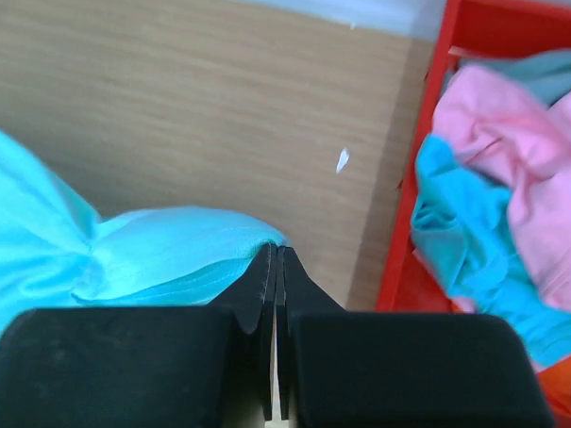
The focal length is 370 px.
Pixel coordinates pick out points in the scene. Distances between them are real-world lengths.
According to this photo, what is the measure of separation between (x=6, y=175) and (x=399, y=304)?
379 millimetres

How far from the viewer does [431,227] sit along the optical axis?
321 millimetres

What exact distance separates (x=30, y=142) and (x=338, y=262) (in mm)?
403

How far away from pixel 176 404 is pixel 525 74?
1.505 ft

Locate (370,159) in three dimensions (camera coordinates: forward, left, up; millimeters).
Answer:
(430, -99, 63)

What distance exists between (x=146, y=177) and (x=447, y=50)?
14.10 inches

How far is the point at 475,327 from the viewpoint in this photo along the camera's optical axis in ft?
0.11

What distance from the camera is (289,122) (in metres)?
0.45

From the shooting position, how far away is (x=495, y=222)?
0.32 m

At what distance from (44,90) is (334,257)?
0.42 m

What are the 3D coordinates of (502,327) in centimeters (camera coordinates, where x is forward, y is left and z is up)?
(3.5, -2.0, -1.1)

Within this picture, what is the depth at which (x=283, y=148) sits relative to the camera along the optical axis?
17.25 inches

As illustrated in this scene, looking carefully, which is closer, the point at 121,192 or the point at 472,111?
the point at 472,111

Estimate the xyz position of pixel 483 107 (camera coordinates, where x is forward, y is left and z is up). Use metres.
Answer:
(0.335, -0.182, 0.097)

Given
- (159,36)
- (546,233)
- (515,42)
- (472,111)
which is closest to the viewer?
(546,233)

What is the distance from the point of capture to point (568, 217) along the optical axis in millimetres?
276

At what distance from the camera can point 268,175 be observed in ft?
1.41

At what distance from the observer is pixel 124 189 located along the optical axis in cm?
43.3

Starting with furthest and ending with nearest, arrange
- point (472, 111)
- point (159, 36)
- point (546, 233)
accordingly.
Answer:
point (159, 36) > point (472, 111) > point (546, 233)

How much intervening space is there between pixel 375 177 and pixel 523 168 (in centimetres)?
14.9

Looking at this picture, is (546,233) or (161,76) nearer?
(546,233)

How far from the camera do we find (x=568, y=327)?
0.34 m

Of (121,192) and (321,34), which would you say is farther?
(321,34)
